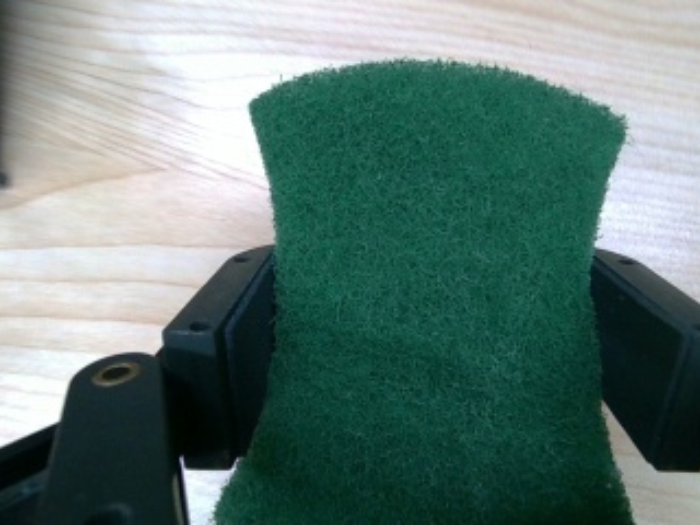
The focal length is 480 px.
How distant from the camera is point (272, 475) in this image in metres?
0.080

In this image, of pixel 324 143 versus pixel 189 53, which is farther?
pixel 189 53

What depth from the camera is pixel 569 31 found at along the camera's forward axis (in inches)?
5.52

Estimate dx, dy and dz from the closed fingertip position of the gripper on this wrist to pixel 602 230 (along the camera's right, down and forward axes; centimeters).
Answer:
(5.4, -1.5, 1.8)

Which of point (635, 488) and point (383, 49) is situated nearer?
point (635, 488)

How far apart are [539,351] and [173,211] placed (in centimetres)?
10.9

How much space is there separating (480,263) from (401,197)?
1.7cm

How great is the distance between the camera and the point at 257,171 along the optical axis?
14.2cm

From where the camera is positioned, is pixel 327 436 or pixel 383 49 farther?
pixel 383 49

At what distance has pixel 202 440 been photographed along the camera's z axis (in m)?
0.072

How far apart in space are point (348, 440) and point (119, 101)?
128mm

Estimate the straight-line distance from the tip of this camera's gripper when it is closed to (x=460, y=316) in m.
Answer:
0.033

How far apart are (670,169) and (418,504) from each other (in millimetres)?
119

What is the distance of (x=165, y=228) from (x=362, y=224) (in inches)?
3.22

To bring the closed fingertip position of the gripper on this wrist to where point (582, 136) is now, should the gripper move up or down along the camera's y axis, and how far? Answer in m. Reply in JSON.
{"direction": "up", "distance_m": 0.029}

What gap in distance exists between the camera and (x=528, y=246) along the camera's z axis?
7.9 cm

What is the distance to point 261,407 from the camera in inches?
3.23

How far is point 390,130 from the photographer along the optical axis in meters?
0.080

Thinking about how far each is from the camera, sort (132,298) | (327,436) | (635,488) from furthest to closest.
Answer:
(132,298), (635,488), (327,436)

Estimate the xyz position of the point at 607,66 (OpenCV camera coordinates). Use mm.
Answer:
(78, -59, 137)

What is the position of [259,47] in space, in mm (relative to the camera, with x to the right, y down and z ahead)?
(-28, -67, 149)

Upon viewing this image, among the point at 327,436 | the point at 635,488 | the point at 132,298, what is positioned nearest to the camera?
the point at 327,436

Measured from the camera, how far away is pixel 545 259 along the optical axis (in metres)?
0.080

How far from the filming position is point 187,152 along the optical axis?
0.477 ft

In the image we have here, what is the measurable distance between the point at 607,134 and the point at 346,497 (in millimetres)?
76

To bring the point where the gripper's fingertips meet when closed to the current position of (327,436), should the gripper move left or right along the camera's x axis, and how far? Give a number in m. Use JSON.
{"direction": "left", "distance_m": 0.022}

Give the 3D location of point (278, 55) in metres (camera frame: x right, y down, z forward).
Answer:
(-0.022, -0.064, 0.148)
